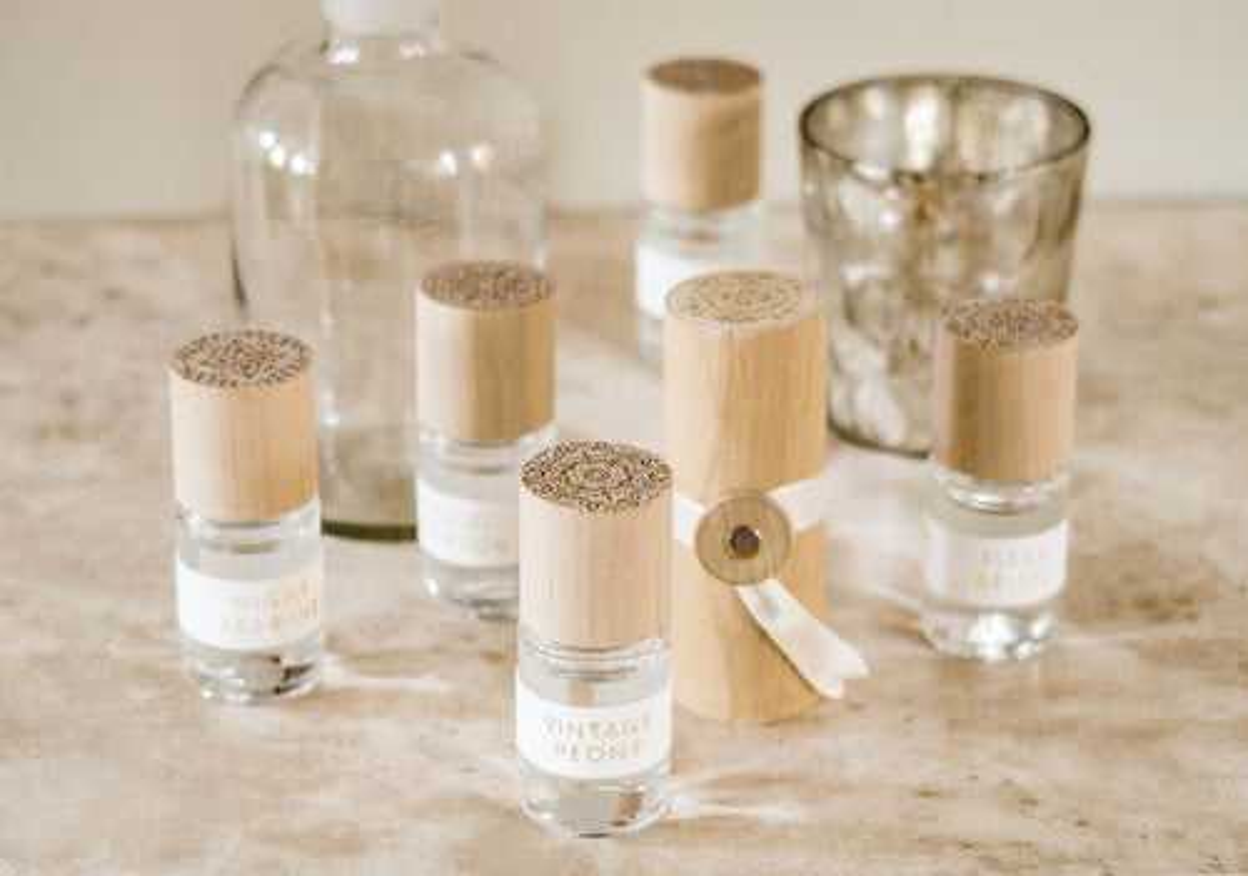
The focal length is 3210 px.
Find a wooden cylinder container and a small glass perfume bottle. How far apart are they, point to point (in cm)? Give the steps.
Wooden cylinder container: pixel (745, 452), depth: about 64.0 cm
Small glass perfume bottle: pixel (592, 637), depth: about 60.8 cm
Gap across the image: about 4.6 cm
Depth gap = 64.0 - 60.8 = 3.2 cm
Straight-line distance = sqrt(gap across the image^2 + depth gap^2) = sqrt(4.6^2 + 3.2^2) = 5.6 cm
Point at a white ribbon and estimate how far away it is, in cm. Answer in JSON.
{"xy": [780, 600], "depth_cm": 65.3}
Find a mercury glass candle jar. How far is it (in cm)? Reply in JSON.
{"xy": [929, 225], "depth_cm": 74.8}
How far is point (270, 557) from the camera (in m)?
0.655
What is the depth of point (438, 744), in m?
0.655
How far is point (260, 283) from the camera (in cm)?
74.1
